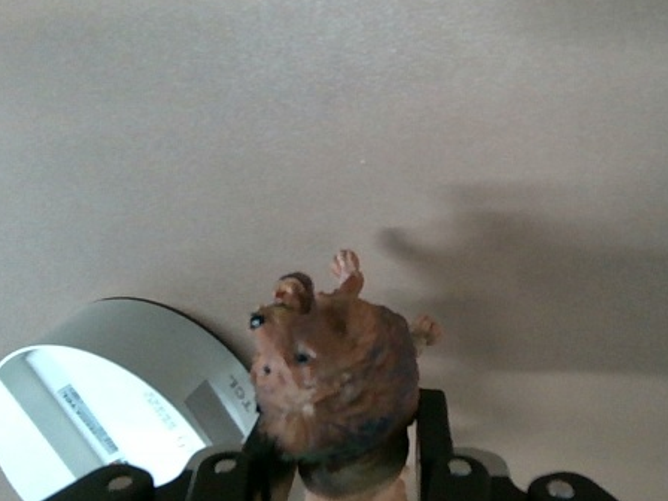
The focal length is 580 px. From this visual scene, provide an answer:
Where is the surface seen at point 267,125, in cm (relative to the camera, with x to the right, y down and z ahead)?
(-2.2, -4.1, 19.3)

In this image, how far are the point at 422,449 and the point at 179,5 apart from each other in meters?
0.153

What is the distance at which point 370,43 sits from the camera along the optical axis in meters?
0.169

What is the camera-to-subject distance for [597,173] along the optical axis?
0.159m

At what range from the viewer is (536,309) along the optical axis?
0.182 m

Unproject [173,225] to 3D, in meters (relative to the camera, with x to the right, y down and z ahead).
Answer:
(-0.060, -0.010, 0.225)

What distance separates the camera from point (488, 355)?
195mm

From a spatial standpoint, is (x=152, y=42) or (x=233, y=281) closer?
(x=152, y=42)

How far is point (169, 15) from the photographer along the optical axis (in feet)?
0.626

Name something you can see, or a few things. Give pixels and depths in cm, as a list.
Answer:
- lion statue (331, 383): 11.6 cm
- white stand (105, 400): 22.5 cm

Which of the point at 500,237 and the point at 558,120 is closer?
the point at 558,120

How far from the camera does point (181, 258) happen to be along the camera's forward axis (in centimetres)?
23.0

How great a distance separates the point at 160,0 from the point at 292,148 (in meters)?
0.064

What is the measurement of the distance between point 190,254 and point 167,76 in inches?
2.61

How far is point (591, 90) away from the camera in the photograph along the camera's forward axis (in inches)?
5.93

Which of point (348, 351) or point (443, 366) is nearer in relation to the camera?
point (348, 351)

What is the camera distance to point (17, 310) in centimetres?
27.9

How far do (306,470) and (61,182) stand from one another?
6.49 inches
